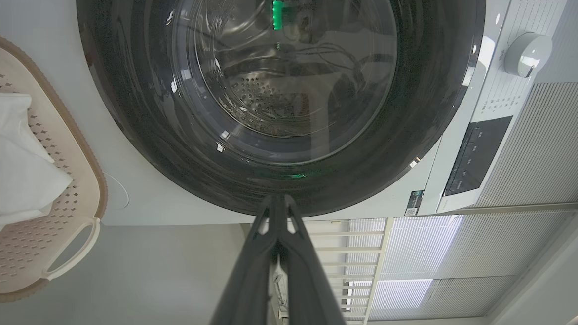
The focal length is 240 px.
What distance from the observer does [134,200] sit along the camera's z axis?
46.2cm

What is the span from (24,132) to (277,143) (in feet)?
1.166

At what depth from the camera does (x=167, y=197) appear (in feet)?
1.480

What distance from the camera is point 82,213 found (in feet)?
1.318

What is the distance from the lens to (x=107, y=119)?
1.289 feet

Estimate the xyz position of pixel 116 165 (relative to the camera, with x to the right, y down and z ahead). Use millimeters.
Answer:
(-318, 5, 430)

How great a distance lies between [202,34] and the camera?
0.335m

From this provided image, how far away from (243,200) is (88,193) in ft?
0.890

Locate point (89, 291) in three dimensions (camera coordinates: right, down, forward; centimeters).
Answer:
(-46.5, 30.1, 51.5)

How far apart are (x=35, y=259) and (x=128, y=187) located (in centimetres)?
17.3

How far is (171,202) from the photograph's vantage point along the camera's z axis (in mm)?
455

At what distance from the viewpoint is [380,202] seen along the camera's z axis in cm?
43.4

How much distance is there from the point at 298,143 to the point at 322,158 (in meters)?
0.048

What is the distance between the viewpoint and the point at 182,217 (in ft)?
1.538

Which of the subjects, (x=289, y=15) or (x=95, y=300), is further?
(x=95, y=300)

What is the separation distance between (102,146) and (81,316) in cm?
40.8

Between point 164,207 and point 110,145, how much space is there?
0.148 meters

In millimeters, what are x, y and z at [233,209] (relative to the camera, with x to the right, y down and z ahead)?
(-99, 84, 425)

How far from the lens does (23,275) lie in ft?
0.970
